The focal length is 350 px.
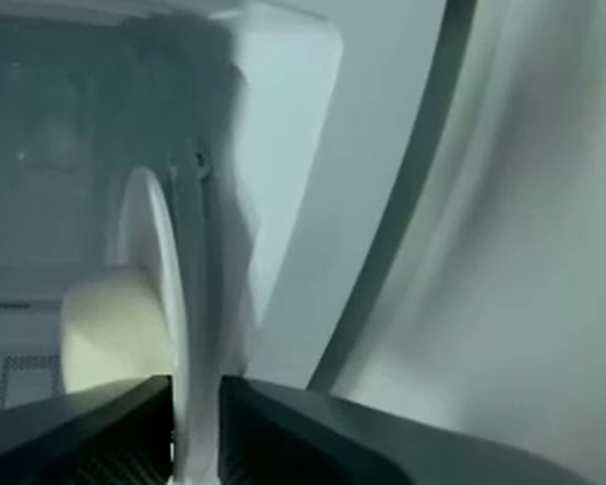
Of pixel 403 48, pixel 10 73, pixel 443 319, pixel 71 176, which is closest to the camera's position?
pixel 403 48

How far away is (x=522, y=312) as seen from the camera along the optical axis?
92 mm

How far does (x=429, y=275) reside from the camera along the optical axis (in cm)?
11.6

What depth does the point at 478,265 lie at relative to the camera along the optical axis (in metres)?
0.103

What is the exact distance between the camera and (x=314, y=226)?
0.091 m

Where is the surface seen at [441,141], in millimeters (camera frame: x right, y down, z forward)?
(44, -30, 110)

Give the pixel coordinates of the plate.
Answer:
(167,296)

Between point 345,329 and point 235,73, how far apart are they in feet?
0.341

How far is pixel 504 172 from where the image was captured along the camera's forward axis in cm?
9.5

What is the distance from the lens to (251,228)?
105 millimetres

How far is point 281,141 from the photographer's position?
91 mm

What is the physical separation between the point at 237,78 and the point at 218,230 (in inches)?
2.09

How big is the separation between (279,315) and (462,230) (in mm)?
59

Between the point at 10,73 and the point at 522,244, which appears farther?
the point at 10,73

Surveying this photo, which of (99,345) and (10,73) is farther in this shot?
(10,73)

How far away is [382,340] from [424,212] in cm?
4.8

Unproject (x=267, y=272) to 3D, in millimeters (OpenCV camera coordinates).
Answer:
(-9, 8, 98)

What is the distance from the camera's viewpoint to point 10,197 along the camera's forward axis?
0.246 m
